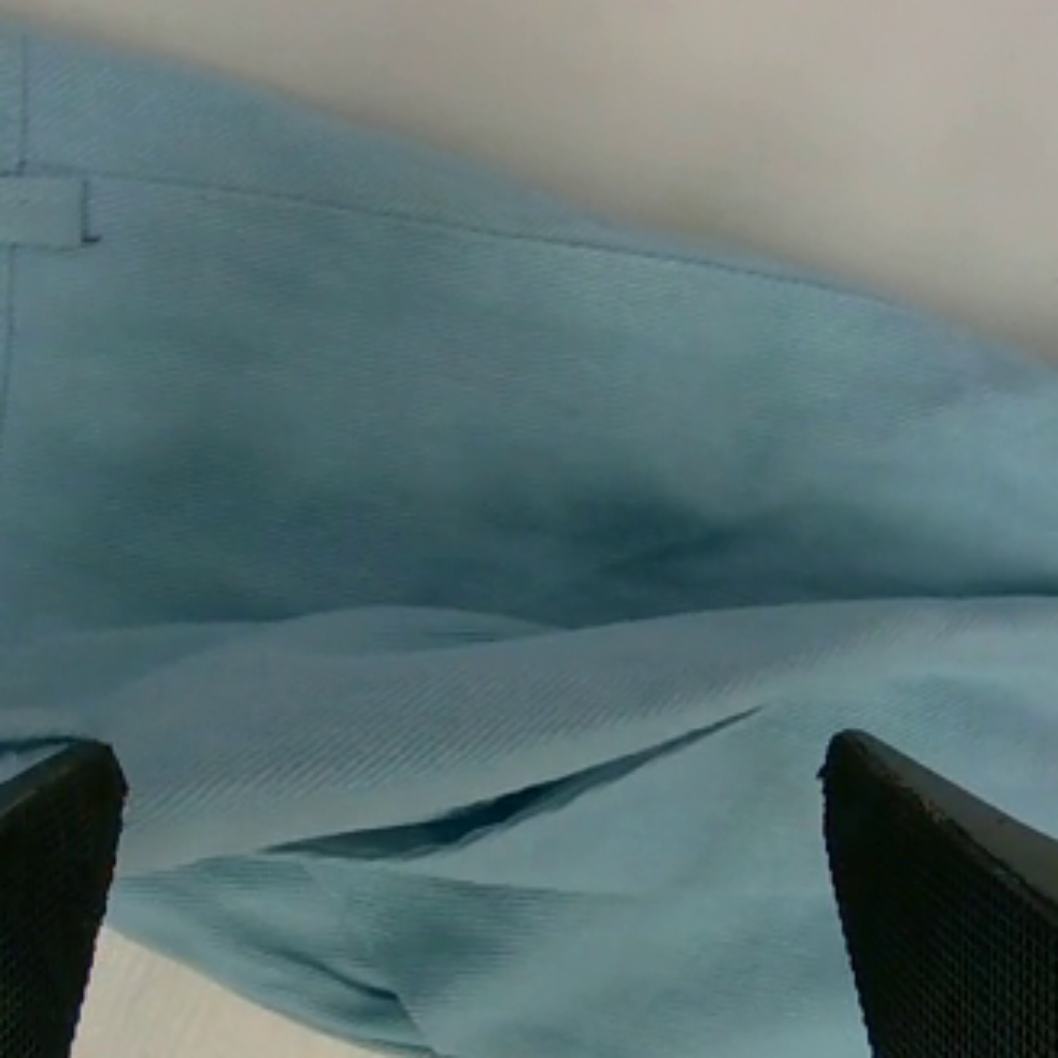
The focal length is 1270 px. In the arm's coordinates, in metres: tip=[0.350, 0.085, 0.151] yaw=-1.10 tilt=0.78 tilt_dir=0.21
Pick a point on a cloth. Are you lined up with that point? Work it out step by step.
Cloth: at (466, 533)
Going straight down, the gripper lands at: (356, 658)
Gap right in the image ≈ 0.033 m
Gap up in the image ≈ 0.017 m
Image right, in the arm's axes = (cos(yaw), sin(yaw)) = (cos(-1.10), sin(-1.10)) = (0.454, -0.891)
Image up, in the arm's axes = (-sin(yaw), cos(yaw)) = (0.891, 0.454)
Move = gap right × image right + gap up × image up = 0.033 × (0.454, -0.891) + 0.017 × (0.891, 0.454) = (0.030, -0.022) m
New position = tip + move = (0.350, 0.085) + (0.030, -0.022) = (0.380, 0.063) m
Distance to move = √(0.030² + (-0.022)²) = 0.037 m
Lined up (within 0.02 m)? 0.037 ≥ 0.02, so no
